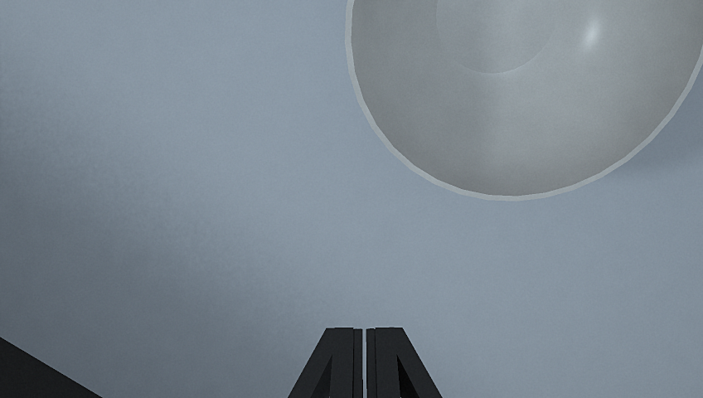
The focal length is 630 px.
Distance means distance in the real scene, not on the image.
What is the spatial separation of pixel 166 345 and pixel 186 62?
20.6 centimetres

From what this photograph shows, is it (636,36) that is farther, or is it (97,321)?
(97,321)

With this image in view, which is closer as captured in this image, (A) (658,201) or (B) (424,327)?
(A) (658,201)

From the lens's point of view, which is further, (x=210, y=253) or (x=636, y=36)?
(x=210, y=253)

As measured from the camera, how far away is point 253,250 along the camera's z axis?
42.4 centimetres

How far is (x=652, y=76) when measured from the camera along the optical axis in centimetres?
32.9

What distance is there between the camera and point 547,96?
1.205 ft

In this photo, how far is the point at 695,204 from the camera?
41.3 cm

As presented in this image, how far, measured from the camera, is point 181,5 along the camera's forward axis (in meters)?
0.358

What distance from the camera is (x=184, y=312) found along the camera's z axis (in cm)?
44.3

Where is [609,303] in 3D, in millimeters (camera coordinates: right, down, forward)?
(181, 73, 444)

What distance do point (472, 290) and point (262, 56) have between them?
0.692 feet

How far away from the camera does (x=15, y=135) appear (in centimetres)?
38.9

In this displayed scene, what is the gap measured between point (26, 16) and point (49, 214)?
4.94 inches

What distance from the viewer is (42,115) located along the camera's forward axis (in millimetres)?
384

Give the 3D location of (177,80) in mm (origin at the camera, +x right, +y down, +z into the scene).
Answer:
(-103, -70, 376)

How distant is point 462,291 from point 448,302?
12 mm

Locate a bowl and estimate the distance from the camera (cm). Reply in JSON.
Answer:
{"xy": [521, 86], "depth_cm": 37.2}
